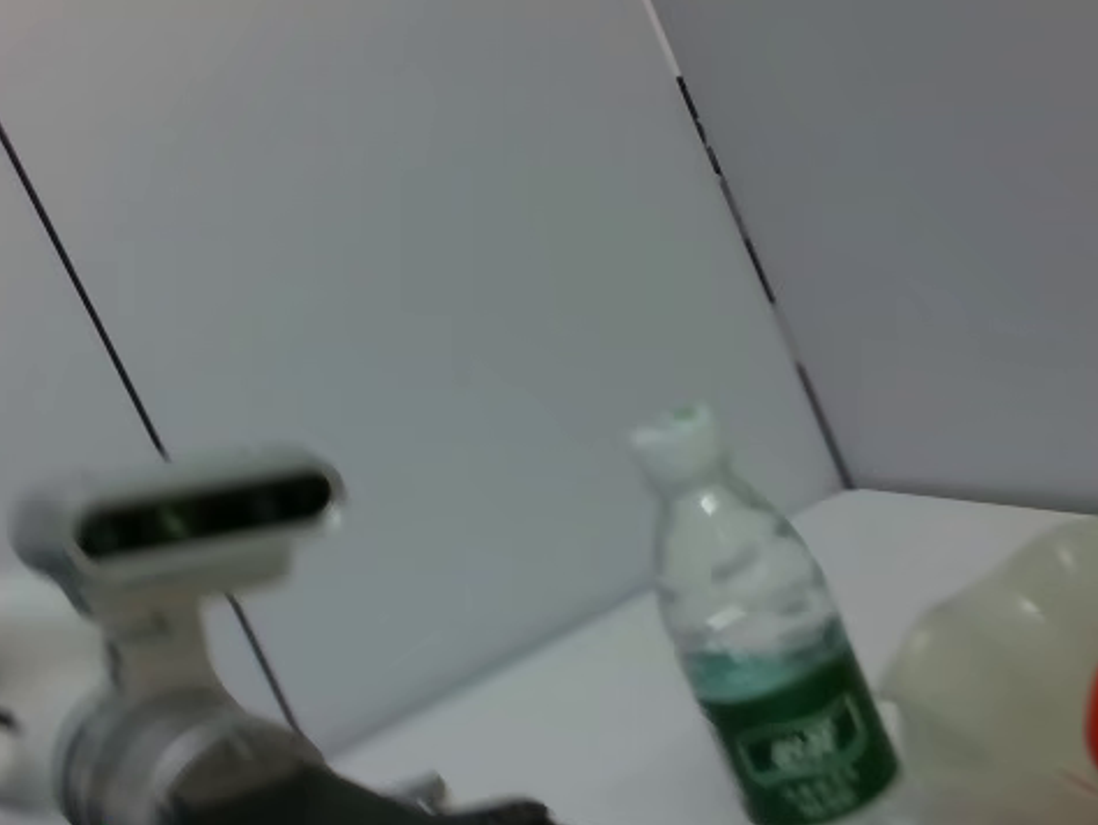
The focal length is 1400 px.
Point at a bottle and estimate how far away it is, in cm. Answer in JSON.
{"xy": [747, 606], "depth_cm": 48.3}
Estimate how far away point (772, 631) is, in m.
0.482
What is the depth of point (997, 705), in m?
0.522
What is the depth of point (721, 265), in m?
0.921
